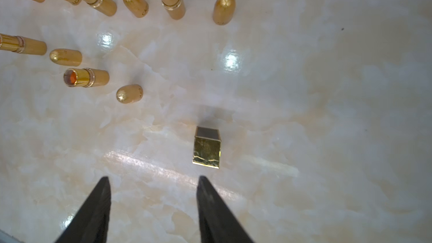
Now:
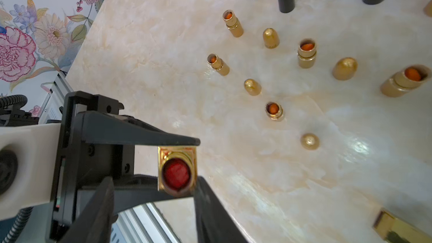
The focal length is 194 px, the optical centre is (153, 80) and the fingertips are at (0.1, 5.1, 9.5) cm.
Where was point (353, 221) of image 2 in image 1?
[183, 150]
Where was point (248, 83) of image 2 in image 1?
[53, 55]
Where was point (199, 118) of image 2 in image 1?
[35, 117]
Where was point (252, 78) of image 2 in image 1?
[63, 47]
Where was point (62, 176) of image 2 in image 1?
out of view
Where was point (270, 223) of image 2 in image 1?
[128, 193]
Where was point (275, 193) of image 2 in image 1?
[124, 160]
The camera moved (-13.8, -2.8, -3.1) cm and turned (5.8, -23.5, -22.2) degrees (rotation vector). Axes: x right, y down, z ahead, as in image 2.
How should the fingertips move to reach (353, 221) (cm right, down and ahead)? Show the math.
Match in image 1: (183, 150)
Lens distortion: small
With the camera's turn undone = (183, 150) rotated by (-5.8, 23.5, 22.2) degrees = (236, 209)
Parallax in x = 236 - 353 = -117 px
Pixels from centre = 236 - 153 = 83 px
Depth = (focal length * move right - pixels from centre * move ahead) / parallax = (194 * (-13.8) - 83 * (-3.1)) / (-117) = (-2677.2 - (-257.3)) / (-117) = -2419.9 / (-117) = 20.7 cm
Right of the camera ~ 21.5 cm
Down from the camera ~ 14.1 cm
Offset = (right, down, depth) - fingertips = (21.5, 14.1, 20.7) - (0.1, 5.1, 9.5) = (21.4, 9.0, 11.2) cm
Between the fingers? no
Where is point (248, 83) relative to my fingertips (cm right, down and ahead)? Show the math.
Match in image 1: (53, 55)
Lens distortion: small
With the camera's turn undone = (53, 55) rotated by (-5.8, 23.5, 22.2) degrees = (150, 59)
Parallax in x = 150 - 248 = -98 px
Pixels from centre = 150 - 153 = -3 px
Depth = (focal length * move right - pixels from centre * move ahead) / parallax = (194 * (-13.8) - (-3) * (-3.1)) / (-98) = (-2677.2 - 9.3) / (-98) = -2686.5 / (-98) = 27.4 cm
Right of the camera ~ 13.6 cm
Down from the camera ~ 0.3 cm
Offset = (right, down, depth) - fingertips = (13.6, 0.3, 27.4) - (0.1, 5.1, 9.5) = (13.5, -4.8, 17.9) cm
Between the fingers? no
